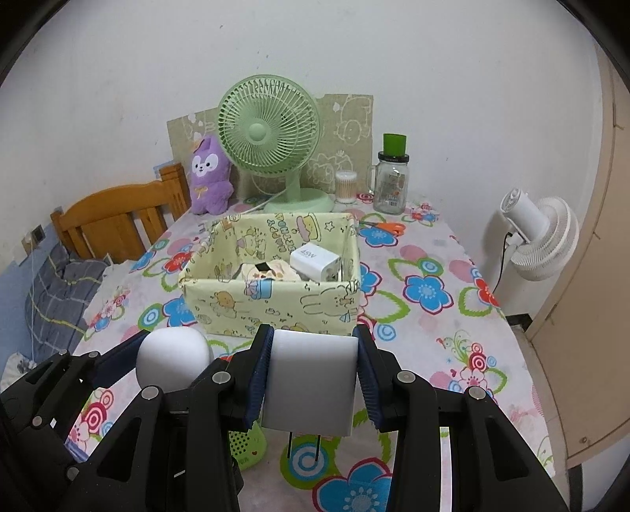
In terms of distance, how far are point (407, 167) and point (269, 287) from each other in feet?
1.40

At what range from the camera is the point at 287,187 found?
21.58 inches

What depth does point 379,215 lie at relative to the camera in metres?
0.54

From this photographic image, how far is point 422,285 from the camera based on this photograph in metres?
0.35

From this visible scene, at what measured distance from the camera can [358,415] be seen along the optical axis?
207 millimetres

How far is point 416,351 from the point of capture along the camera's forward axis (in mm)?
259

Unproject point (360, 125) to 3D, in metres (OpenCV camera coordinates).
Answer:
(0.122, -0.375, 0.544)

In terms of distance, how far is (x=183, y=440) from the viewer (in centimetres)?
6.3

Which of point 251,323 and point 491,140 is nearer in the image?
point 251,323

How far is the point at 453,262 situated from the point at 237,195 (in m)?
0.60

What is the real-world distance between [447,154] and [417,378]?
70.3 centimetres

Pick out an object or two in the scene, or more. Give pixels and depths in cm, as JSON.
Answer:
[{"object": "white charger", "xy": [315, 262], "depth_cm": 31.2}, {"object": "white plug block", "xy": [310, 384], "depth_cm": 9.8}]

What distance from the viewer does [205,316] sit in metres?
0.26

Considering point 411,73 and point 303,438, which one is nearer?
point 303,438

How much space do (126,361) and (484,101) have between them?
870 mm

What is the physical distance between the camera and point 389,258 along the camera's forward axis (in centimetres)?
40.5

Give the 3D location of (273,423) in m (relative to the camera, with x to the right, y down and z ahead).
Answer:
(-0.018, 0.069, 0.092)

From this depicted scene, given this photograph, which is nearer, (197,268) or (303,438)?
(303,438)
